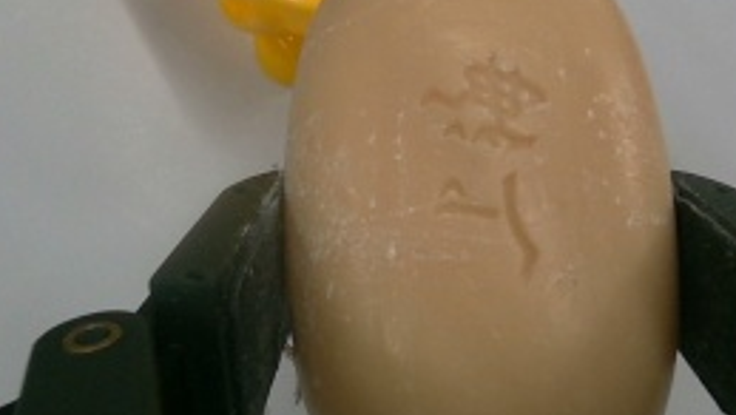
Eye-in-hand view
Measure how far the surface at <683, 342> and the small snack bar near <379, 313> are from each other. not found
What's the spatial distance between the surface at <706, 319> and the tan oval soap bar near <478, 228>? 33 mm
